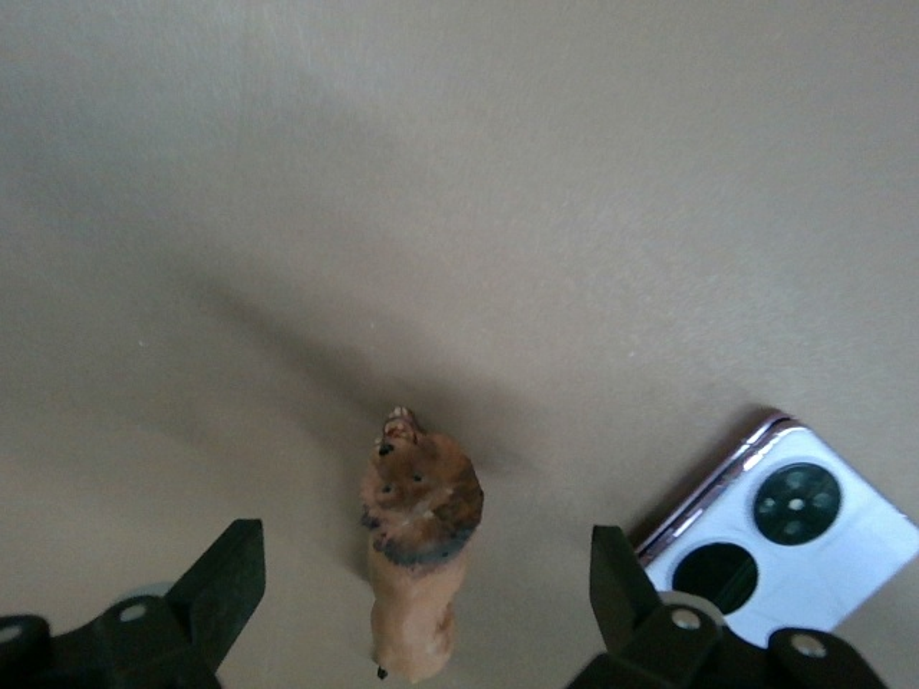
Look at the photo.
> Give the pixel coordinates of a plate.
There isn't a plate in this view.
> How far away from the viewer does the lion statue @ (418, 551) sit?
Roughly 151 mm
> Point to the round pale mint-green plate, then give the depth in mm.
I'd need a view that shows the round pale mint-green plate, and this one doesn't.
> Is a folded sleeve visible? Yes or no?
No
